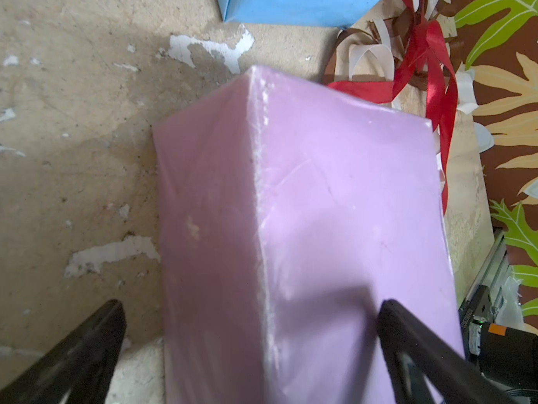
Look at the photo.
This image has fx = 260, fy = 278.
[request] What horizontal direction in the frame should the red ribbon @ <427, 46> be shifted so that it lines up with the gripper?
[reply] left
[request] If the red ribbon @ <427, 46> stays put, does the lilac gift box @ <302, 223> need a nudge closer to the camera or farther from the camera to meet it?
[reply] farther
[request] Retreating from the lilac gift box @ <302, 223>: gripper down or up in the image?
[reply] down
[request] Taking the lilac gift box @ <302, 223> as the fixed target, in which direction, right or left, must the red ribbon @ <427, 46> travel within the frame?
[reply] left
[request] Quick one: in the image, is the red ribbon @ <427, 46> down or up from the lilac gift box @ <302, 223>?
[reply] up
